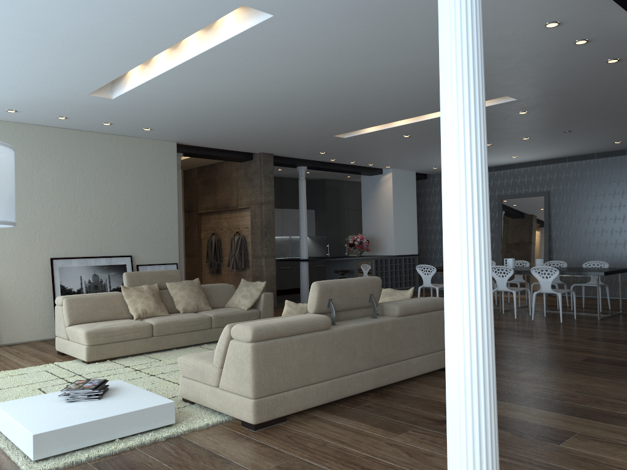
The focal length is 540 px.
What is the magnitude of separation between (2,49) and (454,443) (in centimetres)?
483

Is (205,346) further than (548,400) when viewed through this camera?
Yes

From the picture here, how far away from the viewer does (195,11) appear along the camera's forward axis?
4055 mm

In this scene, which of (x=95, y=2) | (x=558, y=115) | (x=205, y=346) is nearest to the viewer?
(x=95, y=2)

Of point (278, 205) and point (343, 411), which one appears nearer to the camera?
point (343, 411)

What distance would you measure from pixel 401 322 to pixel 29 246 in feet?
17.9

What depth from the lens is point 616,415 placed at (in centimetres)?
376

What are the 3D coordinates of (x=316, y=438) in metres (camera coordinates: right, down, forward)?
(0.02, 1.30, 3.46)

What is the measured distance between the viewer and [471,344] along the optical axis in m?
1.94

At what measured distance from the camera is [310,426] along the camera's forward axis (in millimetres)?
3697

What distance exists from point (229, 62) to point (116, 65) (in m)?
1.10

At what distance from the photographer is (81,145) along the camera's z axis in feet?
26.1

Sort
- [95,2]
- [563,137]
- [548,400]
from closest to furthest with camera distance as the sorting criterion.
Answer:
[95,2] → [548,400] → [563,137]

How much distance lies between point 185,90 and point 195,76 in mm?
559

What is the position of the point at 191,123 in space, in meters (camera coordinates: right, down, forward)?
(-1.72, -1.58, 7.69)

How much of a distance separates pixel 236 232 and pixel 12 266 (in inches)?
174

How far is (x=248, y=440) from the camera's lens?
3.45 m

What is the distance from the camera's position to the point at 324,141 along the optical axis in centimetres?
924

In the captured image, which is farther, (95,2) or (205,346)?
(205,346)

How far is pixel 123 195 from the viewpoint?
8.36m

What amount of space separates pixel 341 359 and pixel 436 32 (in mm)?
2811

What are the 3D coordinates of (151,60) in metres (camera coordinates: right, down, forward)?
(-1.68, -1.81, 5.63)

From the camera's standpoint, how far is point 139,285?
691cm
